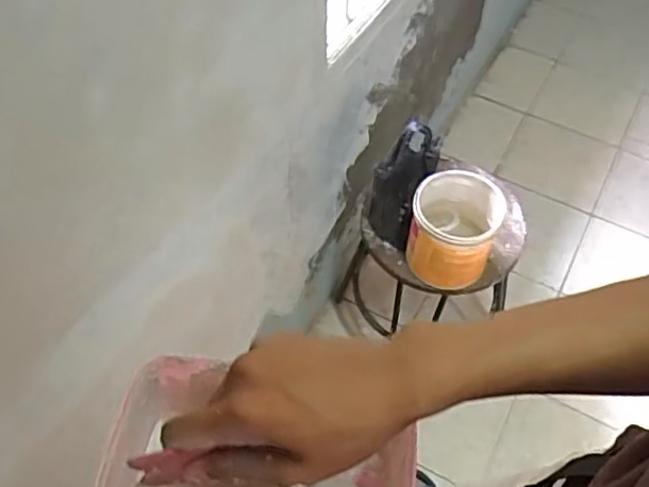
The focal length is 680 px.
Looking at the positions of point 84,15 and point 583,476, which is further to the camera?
point 84,15

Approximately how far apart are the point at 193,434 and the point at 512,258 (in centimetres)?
105.2

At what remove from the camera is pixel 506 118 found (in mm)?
2181

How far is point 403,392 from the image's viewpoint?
14.25 inches

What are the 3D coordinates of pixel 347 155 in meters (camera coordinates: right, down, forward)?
(0.049, -0.186, 1.444)

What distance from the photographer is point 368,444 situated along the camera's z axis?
14.19 inches

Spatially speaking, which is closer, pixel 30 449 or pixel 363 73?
pixel 30 449

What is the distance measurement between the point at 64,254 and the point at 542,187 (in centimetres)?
157.6

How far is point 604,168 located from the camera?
2052mm

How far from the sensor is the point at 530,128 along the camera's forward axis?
2.158m

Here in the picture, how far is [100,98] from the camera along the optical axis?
70.6cm

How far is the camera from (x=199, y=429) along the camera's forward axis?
0.365m

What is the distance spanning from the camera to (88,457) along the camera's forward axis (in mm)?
918

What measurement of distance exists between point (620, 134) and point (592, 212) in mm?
366

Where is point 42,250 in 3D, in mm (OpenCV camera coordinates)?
(-293, 7, 705)

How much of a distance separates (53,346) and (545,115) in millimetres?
1821

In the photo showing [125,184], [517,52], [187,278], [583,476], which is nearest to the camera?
[583,476]

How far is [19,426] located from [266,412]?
0.581 meters

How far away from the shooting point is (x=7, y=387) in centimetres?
76.5

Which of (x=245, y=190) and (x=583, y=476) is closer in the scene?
(x=583, y=476)

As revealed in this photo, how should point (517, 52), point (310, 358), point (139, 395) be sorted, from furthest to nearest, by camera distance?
point (517, 52) → point (139, 395) → point (310, 358)

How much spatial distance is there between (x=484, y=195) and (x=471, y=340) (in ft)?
2.970

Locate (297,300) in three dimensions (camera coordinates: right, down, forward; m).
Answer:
(-0.062, 0.129, 1.545)
